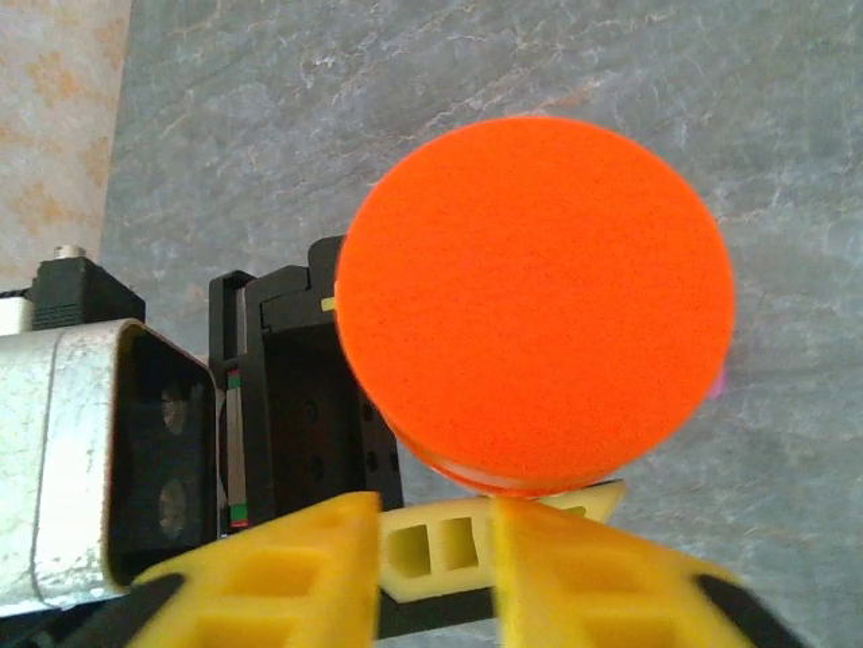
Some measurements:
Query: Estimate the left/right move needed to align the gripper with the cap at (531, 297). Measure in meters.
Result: Roughly 0.011 m to the right.
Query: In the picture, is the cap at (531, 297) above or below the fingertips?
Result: The cap at (531, 297) appears above the fingertips in the picture.
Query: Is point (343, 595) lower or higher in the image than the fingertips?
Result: Point (343, 595) is lower in the image.
